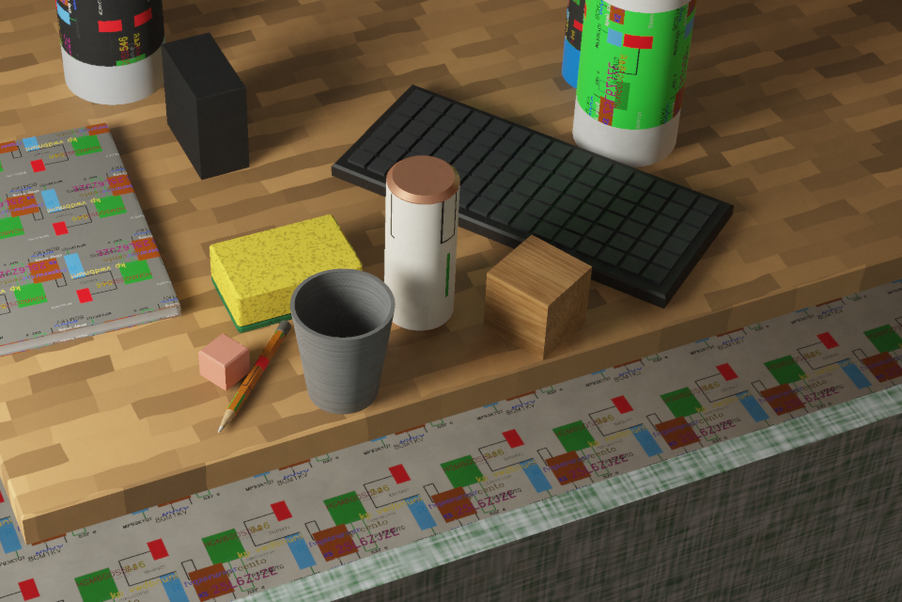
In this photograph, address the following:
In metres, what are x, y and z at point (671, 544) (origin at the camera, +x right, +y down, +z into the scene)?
(0.126, 0.139, 1.134)

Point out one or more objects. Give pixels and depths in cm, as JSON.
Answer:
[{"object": "sponge", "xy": [275, 268], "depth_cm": 148.2}, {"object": "pencil", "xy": [256, 372], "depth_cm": 144.2}]

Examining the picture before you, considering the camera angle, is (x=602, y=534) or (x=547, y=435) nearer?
(x=602, y=534)

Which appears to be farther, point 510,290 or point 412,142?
point 412,142

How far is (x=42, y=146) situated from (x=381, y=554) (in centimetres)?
68.8

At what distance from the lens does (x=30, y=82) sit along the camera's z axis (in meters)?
1.70

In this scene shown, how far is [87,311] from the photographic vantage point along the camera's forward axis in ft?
4.85

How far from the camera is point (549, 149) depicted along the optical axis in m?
1.63

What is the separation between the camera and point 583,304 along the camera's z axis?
4.881ft

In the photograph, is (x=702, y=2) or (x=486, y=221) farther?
(x=702, y=2)

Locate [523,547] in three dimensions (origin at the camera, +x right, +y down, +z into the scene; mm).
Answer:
(40, 134, 1074)

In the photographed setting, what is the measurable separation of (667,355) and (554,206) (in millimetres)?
1286

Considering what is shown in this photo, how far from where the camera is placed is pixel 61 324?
146.8 centimetres

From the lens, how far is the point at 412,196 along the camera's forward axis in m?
1.40

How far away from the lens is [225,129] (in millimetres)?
1587

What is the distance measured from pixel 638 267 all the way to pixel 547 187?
0.12 metres

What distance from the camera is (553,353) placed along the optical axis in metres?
1.48

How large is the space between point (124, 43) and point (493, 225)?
1.148 ft
